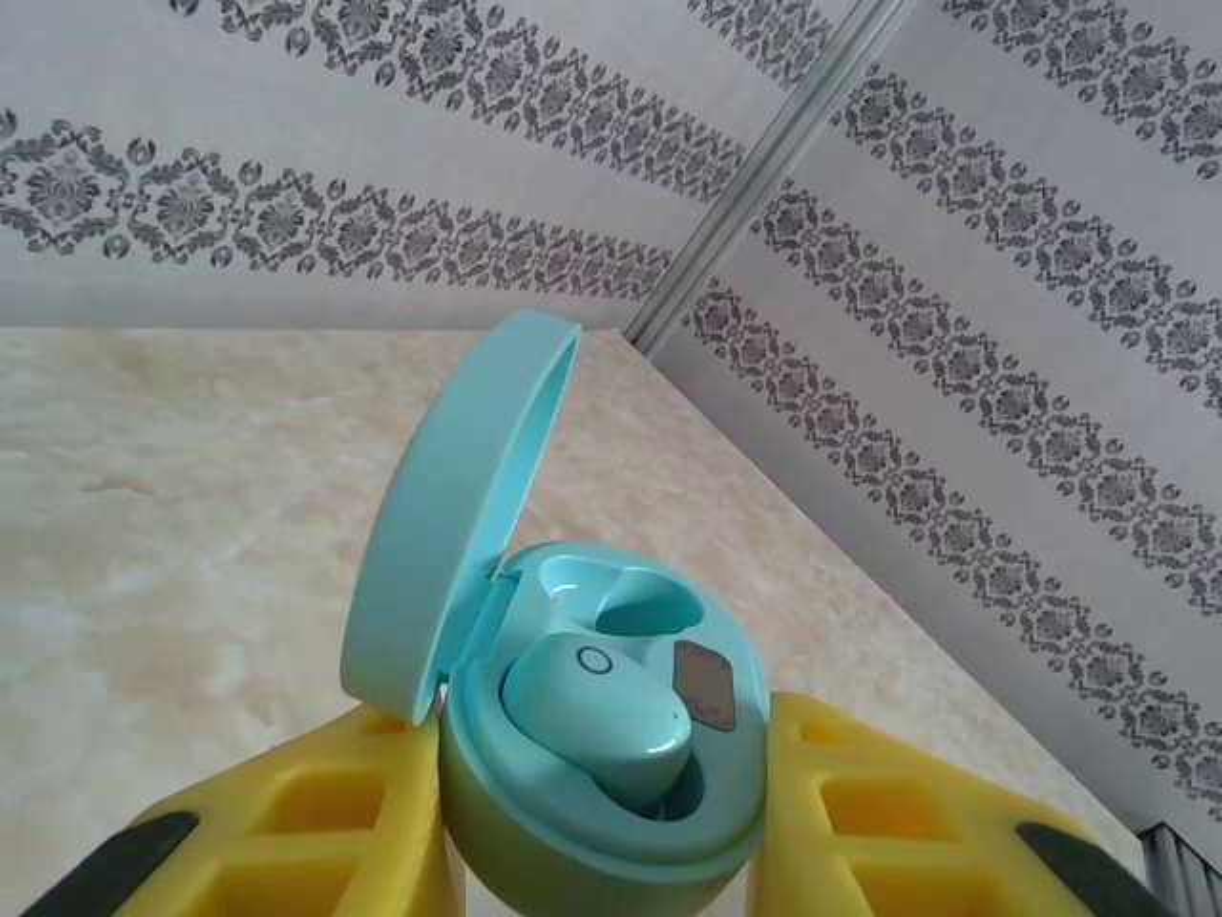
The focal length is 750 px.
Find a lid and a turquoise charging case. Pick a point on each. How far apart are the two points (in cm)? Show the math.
Lid: at (449, 516), depth ≈ 6.8 cm
Turquoise charging case: at (573, 822), depth ≈ 7.0 cm
Offset in the image plane ≈ 3.1 cm
Depth offset = 7.0 - 6.8 = 0.2 cm
Straight-line distance = sqrt(offset in the image plane^2 + depth offset^2) = sqrt(3.1^2 + 0.2^2) = 3.1 cm
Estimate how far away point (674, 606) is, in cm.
11.4
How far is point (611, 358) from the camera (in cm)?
80.4
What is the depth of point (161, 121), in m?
0.370
